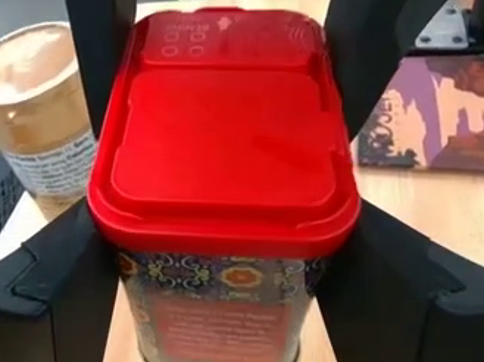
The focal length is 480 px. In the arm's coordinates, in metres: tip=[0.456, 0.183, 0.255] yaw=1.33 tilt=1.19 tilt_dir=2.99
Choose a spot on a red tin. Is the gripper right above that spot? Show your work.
Red tin: at (222, 169)
Spot straight below the gripper: (215, 205)
Gap right in the picture ~ 0.006 m
Gap up in the picture ~ -0.014 m (measured in the arm's xy plane; from this camera angle, the point appears above the landing spot)
Picture right, in the arm's axes = (cos(yaw), sin(yaw)) = (cos(1.33), sin(1.33)) = (0.238, 0.971)
Picture up, in the arm's axes = (-sin(yaw), cos(yaw)) = (-0.971, 0.238)
Move = gap right * picture right + gap up * picture up = 0.006 * (0.238, 0.971) + (-0.014) * (-0.971, 0.238) = (0.015, 0.002) m
New position = tip + move = (0.456, 0.183) + (0.015, 0.002) = (0.471, 0.185) m
Length of the move = sqrt(0.015**2 + 0.002**2) = 0.015 m
Lined up (within 0.02 m)? 0.015 < 0.02, so yes
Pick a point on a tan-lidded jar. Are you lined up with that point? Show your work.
Tan-lidded jar: at (33, 103)
Spot straight below the gripper: (215, 205)
Gap right in the picture ~ -0.112 m
Gap up in the picture ~ 0.151 m
Picture right, in the arm's axes = (cos(yaw), sin(yaw)) = (cos(1.33), sin(1.33)) = (0.238, 0.971)
Picture up, in the arm's axes = (-sin(yaw), cos(yaw)) = (-0.971, 0.238)
Move = gap right * picture right + gap up * picture up = -0.112 * (0.238, 0.971) + 0.151 * (-0.971, 0.238) = (-0.173, -0.073) m
New position = tip + move = (0.456, 0.183) + (-0.173, -0.073) = (0.283, 0.110) m
Length of the move = sqrt((-0.173)**2 + (-0.073)**2) = 0.188 m
Lined up (within 0.02 m)? 0.188 >= 0.02, so no
